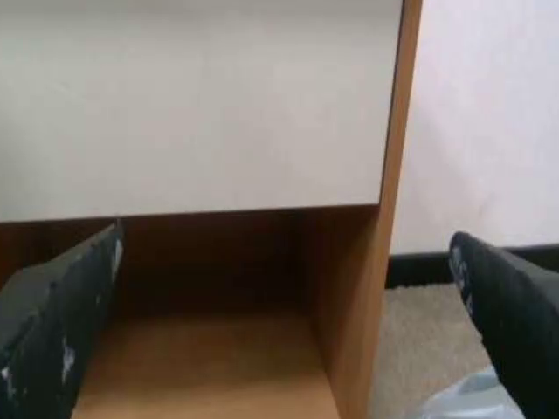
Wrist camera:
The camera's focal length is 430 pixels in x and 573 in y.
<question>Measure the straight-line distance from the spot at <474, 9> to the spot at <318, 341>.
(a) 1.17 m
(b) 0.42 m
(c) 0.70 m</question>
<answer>b</answer>
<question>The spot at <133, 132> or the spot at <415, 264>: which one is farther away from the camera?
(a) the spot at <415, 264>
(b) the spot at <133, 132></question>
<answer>a</answer>
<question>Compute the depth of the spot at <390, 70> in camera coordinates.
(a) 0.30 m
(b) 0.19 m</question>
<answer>a</answer>
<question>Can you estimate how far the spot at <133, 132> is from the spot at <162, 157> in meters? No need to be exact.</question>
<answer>0.02 m.</answer>
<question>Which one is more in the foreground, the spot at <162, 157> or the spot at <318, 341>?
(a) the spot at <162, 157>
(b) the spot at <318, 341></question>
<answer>a</answer>
